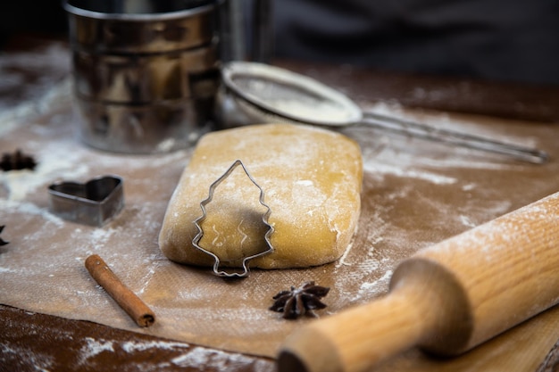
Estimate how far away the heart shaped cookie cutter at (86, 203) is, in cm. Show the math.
Opposite edges: (50, 208), (124, 198)
Physical size across the line of sight ≈ 4.9 cm
Apparent size = √((124 − 50)² + (208 − 198)²) = 75 px
Focal length ≈ 1240 px
Distance = focal length × physical size ÷ apparent size = 1240 × 4.9 ÷ 75 = 81.0 cm
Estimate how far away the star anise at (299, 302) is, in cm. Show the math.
Opposite edges: (269, 308), (328, 292)
Physical size across the line of sight ≈ 3.6 cm
Apparent size = √((328 − 269)² + (308 − 292)²) = 61 px
Distance = focal length × physical size ÷ apparent size = 1240 × 3.6 ÷ 61 = 73.2 cm
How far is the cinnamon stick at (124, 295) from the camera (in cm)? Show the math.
Opposite edges: (86, 257), (151, 325)
Physical size across the line of sight ≈ 5.6 cm
Apparent size = √((151 − 86)² + (325 − 257)²) = 94 px
Distance = focal length × physical size ÷ apparent size = 1240 × 5.6 ÷ 94 = 73.9 cm
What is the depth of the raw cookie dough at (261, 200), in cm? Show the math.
Opposite edges: (166, 208), (361, 207)
Physical size across the line of sight ≈ 12.1 cm
Apparent size = √((361 − 166)² + (208 − 207)²) = 195 px
Distance = focal length × physical size ÷ apparent size = 1240 × 12.1 ÷ 195 = 76.9 cm
